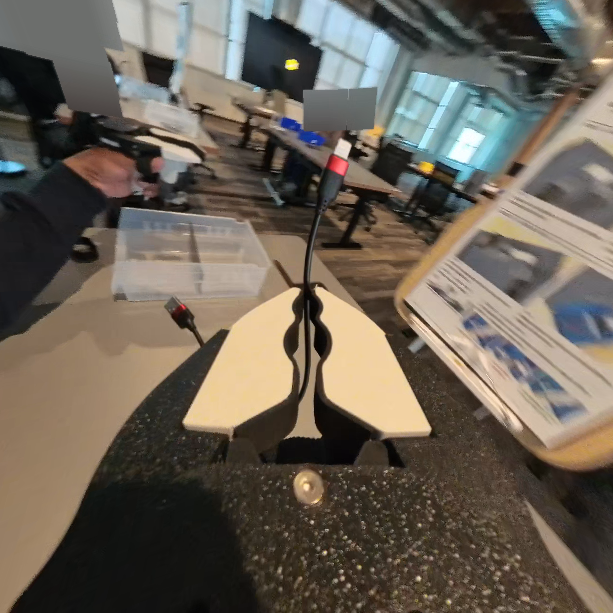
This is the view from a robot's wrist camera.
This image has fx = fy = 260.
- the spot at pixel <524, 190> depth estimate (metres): 0.369
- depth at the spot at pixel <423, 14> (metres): 4.626
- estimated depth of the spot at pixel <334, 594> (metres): 0.038
